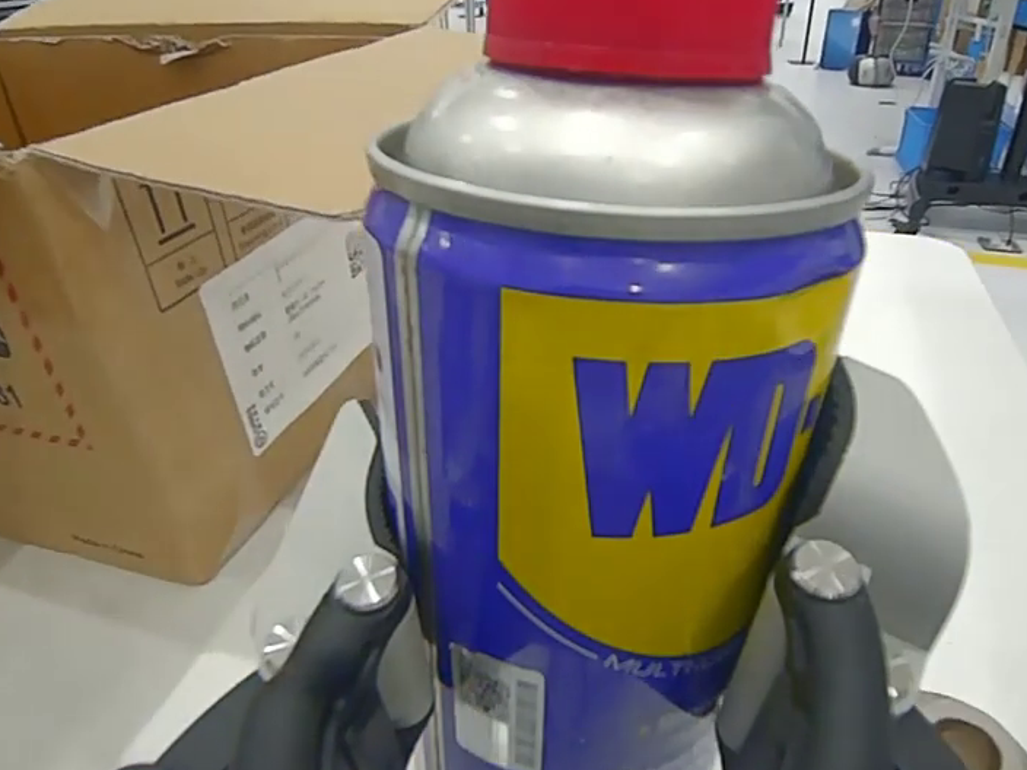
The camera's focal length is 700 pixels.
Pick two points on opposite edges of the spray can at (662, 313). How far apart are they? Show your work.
Actual span ≈ 5.5 cm
Edge pixels: (371, 301), (843, 322)
Span in the image = √((843 − 371)² + (322 − 301)²) = 472 px
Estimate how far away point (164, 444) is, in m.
0.233
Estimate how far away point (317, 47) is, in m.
0.362
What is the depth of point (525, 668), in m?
0.091
